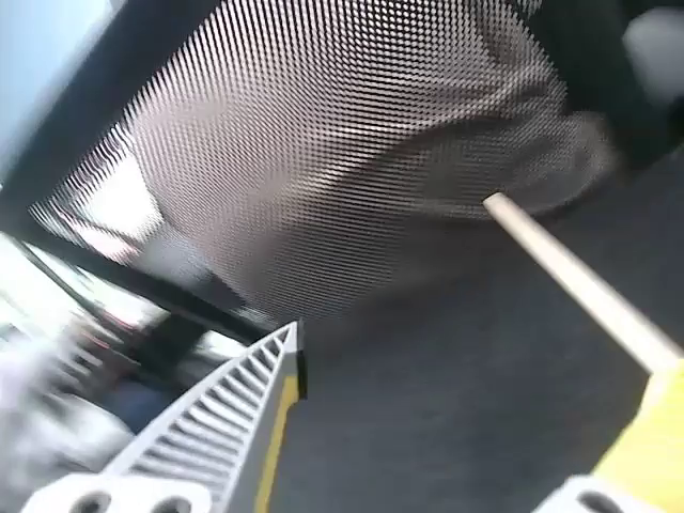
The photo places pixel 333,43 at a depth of 30.8 cm.
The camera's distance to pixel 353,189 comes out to 34.5 cm.
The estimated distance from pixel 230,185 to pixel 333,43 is 12.6 cm.
